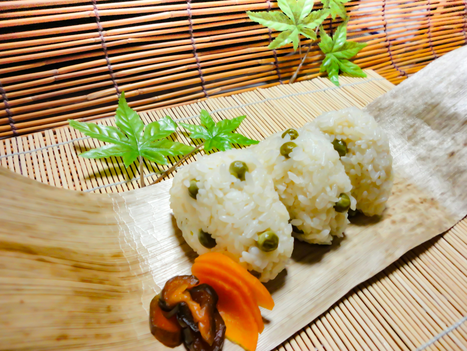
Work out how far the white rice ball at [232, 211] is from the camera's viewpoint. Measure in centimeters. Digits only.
15.8
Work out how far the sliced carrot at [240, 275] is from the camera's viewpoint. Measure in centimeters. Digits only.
15.6
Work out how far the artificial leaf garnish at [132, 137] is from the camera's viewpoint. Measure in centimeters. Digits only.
21.7
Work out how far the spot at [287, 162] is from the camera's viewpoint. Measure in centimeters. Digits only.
17.7
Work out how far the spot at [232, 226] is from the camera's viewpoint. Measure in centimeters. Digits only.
16.0
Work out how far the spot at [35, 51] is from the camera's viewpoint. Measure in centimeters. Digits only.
23.1
